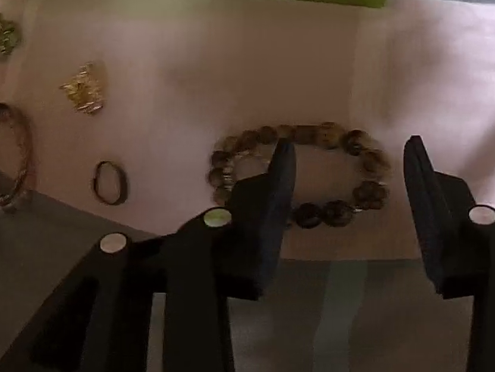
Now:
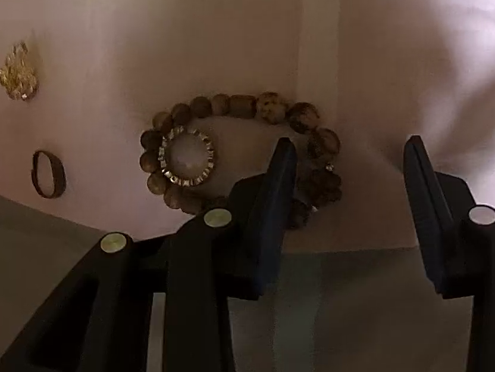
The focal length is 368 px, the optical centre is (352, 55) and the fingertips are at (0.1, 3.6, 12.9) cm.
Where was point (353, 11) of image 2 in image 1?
[397, 61]
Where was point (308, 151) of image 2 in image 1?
[360, 167]
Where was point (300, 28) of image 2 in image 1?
[354, 72]
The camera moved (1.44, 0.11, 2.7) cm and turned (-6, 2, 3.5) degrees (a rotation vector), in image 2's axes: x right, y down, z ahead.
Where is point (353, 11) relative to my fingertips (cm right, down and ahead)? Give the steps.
Match in image 1: (397, 61)
Lens distortion: small
Without the rotation = (397, 61) rotated by (6, -2, -3.5) degrees = (383, 20)
Parallax in x = 383 - 353 = 30 px
Pixels from centre = 383 - 352 = 31 px
Depth = (focal length × move right - pixels from centre × move ahead) / parallax = (368 × 1.44 - 31 × 2.7) / 30 = (529.92 - 83.7) / 30 = 446.22 / 30 = 14.9 cm
Right of the camera = (x - centre x) × depth / focal length = (353 - 352) × 14.9 / 368 = 0.0 cm
Down from the camera = (y - centre y) × depth / focal length = (11 - 55) × 14.9 / 368 = -1.8 cm
Offset = (right, down, depth) - fingertips = (0.0, -1.8, 14.9) - (0.1, 3.6, 12.9) = (-0.1, -5.4, 2.0) cm
Would closing now pinch that exact spot? no
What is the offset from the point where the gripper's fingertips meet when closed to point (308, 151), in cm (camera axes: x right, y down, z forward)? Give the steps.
Match in image 1: (360, 167)
Lens distortion: small
Without the rotation = (360, 167) rotated by (6, -2, -3.5) degrees = (353, 126)
Parallax in x = 353 - 308 = 45 px
Pixels from centre = 353 - 352 = 1 px
Depth = (focal length × move right - pixels from centre × move ahead) / parallax = (368 × 1.44 - 1 × 2.7) / 45 = (529.92 - 2.7) / 45 = 527.22 / 45 = 11.7 cm
Right of the camera = (x - centre x) × depth / focal length = (308 - 352) × 11.7 / 368 = -1.4 cm
Down from the camera = (y - centre y) × depth / focal length = (151 - 55) × 11.7 / 368 = 3.1 cm
Offset = (right, down, depth) - fingertips = (-1.4, 3.1, 11.7) - (0.1, 3.6, 12.9) = (-1.5, -0.5, -1.2) cm
Would closing now pinch that exact spot? yes
